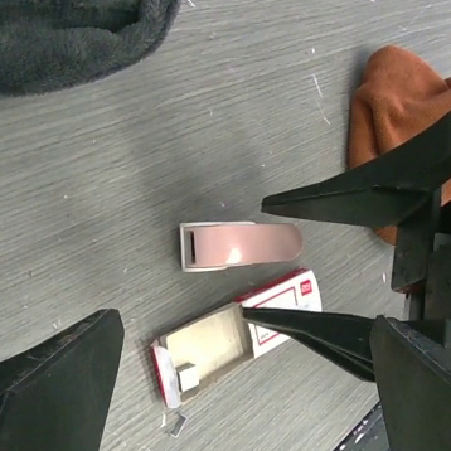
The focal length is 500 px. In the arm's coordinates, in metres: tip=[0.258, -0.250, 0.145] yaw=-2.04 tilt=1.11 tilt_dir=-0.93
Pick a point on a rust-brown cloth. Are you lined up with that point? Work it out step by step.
Rust-brown cloth: pixel (401, 98)
Going straight down, the gripper lands at: (72, 306)
Offset right in the picture: about 0.234 m
Offset up in the picture: about 0.157 m
Picture right, in the arm's axes = (cos(yaw), sin(yaw)) = (cos(-2.04), sin(-2.04)) = (-0.452, -0.892)
Picture up, in the arm's axes = (-sin(yaw), cos(yaw)) = (0.892, -0.452)
Move = offset right * picture right + offset up * picture up = 0.234 * (-0.452, -0.892) + 0.157 * (0.892, -0.452) = (0.034, -0.280) m
Target = tip + move = (0.258, -0.250) + (0.034, -0.280) = (0.292, -0.530) m
Length of the move = sqrt(0.034^2 + (-0.280)^2) = 0.282 m
Lined up (within 0.02 m)? 0.282 >= 0.02, so no
